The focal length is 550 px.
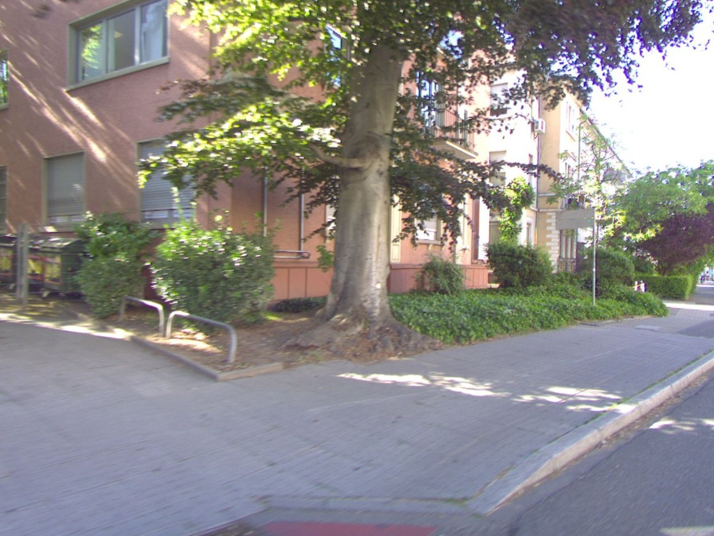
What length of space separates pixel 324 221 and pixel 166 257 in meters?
3.94

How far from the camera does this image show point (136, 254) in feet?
36.9

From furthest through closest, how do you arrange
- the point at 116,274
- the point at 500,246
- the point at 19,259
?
the point at 500,246 → the point at 19,259 → the point at 116,274

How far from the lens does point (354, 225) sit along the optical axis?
899cm

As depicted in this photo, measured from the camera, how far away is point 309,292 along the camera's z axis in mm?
13387

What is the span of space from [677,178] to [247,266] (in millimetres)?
28387

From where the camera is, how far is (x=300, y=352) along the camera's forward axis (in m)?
7.84

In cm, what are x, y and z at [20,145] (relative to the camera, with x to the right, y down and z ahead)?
(-971, -342, 1539)

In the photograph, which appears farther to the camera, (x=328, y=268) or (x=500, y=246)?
(x=500, y=246)

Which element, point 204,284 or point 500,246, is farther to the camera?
point 500,246

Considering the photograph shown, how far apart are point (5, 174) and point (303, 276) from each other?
10.0 m

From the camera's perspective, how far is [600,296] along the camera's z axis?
16.9m

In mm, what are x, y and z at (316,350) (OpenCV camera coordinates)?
(-583, 1130, 7818)

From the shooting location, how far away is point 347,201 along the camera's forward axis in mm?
9018

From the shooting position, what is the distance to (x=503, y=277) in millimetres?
17487

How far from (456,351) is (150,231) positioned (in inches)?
274

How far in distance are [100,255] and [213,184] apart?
262 centimetres

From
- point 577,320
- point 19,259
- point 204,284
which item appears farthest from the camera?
point 577,320

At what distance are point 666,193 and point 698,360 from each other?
23.5 metres

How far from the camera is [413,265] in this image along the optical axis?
660 inches

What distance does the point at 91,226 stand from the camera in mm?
10639

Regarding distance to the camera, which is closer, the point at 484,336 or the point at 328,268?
the point at 328,268

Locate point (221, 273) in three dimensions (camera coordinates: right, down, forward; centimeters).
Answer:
(-196, 7, 784)
